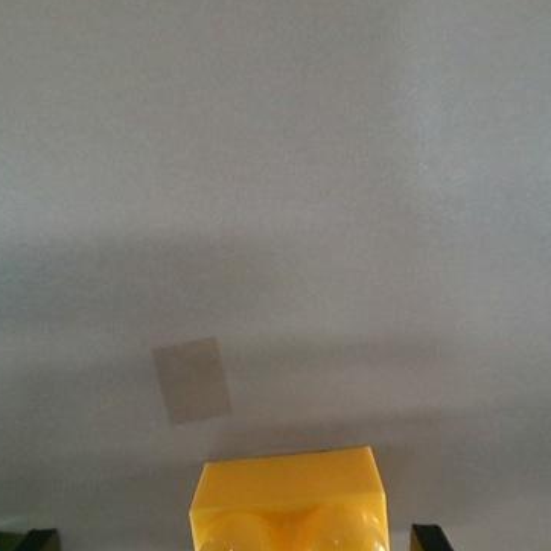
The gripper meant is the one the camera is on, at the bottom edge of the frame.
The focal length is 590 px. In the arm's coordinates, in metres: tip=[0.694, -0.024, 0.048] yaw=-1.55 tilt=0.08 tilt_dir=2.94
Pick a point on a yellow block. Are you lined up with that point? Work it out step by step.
Yellow block: pixel (296, 521)
Spot straight below the gripper: (246, 483)
Gap right in the image ≈ 0.016 m
Gap up in the image ≈ -0.008 m
Image right, in the arm's axes = (cos(yaw), sin(yaw)) = (cos(-1.55), sin(-1.55)) = (0.021, -1.000)
Image up, in the arm's axes = (-sin(yaw), cos(yaw)) = (1.000, 0.021)
Move = gap right × image right + gap up × image up = 0.016 × (0.021, -1.000) + (-0.008) × (1.000, 0.021) = (-0.008, -0.016) m
Target = tip + move = (0.694, -0.024) + (-0.008, -0.016) = (0.686, -0.040) m
Length of the move = √((-0.008)² + (-0.016)²) = 0.018 m
Lined up (within 0.02 m)? 0.018 < 0.02, so yes
